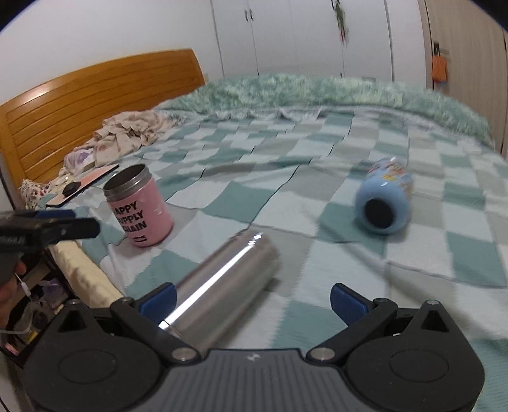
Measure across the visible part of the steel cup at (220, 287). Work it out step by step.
Physical size ≈ 6.3 cm
Opposite edges: (197, 267), (246, 310)
Apparent size = √((246 - 197)² + (310 - 267)²) = 65 px
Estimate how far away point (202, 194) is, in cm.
45.5
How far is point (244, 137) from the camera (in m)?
0.73
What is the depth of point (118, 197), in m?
0.28
